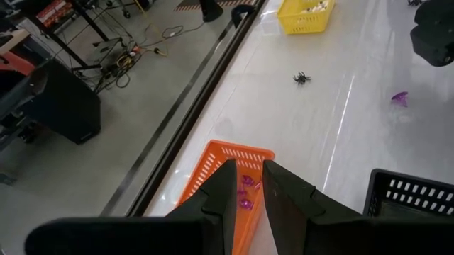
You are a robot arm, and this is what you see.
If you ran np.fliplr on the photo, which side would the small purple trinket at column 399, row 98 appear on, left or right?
left

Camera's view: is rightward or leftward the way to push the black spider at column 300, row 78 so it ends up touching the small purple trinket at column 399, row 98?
rightward

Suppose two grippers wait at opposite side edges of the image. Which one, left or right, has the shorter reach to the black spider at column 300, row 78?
right

